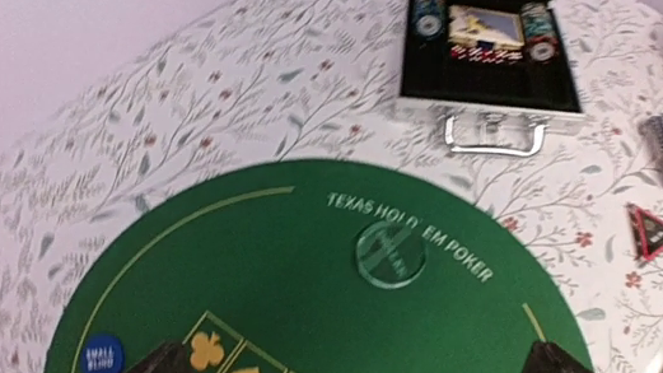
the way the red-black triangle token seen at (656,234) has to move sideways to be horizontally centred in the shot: left.
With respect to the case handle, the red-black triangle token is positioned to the right in the frame.
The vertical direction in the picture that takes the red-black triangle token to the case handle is up.
